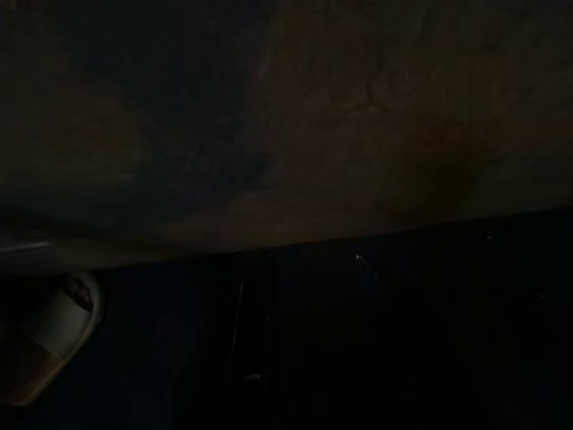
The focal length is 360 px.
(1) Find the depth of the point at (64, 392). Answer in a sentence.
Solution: The estimated depth of the point at (64, 392) from the camera is 68 cm.
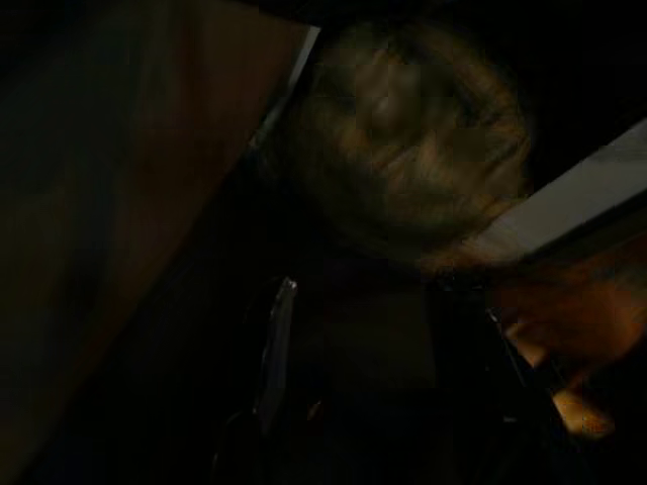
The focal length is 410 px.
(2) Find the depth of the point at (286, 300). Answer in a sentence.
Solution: The estimated depth of the point at (286, 300) from the camera is 10 cm.
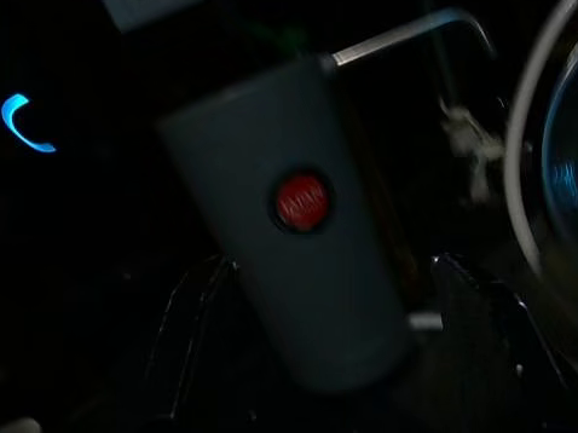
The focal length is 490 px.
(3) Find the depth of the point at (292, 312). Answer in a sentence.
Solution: The estimated depth of the point at (292, 312) from the camera is 37 cm.
